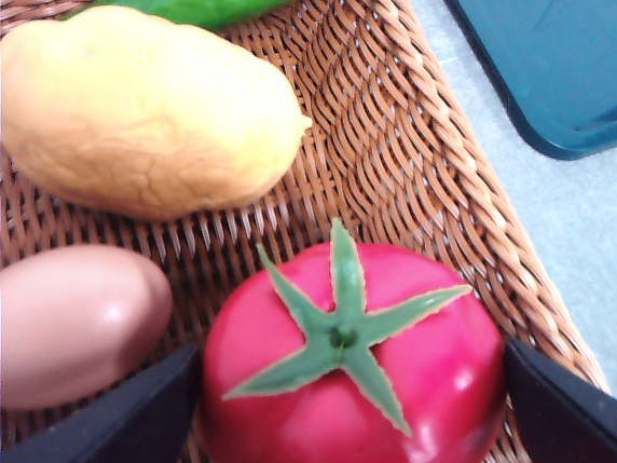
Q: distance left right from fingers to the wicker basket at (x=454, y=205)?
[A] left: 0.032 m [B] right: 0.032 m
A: [B]
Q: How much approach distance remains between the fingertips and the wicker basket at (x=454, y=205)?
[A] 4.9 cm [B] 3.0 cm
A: [A]
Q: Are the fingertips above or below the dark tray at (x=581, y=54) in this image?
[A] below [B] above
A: [A]
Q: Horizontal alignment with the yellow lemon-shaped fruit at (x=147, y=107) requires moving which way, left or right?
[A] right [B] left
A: [B]
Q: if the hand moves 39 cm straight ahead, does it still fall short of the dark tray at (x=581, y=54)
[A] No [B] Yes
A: [A]
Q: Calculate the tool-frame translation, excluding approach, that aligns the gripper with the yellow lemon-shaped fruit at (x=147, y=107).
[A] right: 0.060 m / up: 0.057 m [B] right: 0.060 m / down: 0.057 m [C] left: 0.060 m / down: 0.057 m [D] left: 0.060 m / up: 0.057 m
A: [D]
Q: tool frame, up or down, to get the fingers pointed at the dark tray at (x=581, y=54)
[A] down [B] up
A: [B]
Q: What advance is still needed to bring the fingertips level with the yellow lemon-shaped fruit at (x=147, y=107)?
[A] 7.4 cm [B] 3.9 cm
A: [B]
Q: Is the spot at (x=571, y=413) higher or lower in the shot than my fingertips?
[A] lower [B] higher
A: [A]
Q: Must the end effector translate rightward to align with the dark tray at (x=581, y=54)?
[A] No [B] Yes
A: [B]
